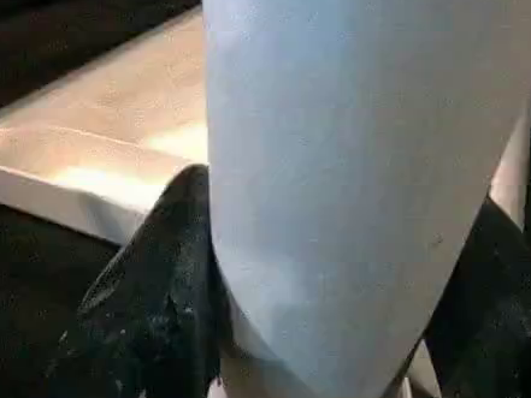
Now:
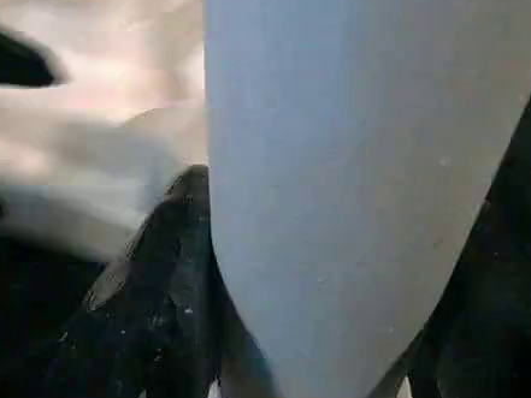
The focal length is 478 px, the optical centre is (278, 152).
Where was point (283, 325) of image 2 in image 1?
moved
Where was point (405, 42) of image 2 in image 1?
out of view
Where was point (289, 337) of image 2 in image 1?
moved
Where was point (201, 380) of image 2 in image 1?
on the gripper
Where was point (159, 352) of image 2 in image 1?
on the gripper
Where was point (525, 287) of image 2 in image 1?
on the gripper
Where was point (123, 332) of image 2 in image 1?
on the gripper
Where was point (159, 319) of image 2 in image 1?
on the gripper
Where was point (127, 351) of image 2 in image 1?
on the gripper
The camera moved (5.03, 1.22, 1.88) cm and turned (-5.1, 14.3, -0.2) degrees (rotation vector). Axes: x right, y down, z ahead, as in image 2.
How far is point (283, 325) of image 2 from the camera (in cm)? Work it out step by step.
Same point in image 1: it moved, so can't triangulate
Depth by eye ≈ 6.9 cm
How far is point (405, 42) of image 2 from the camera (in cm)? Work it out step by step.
Same point in image 1: out of view, so can't triangulate
Depth by eye ≈ 4.5 cm
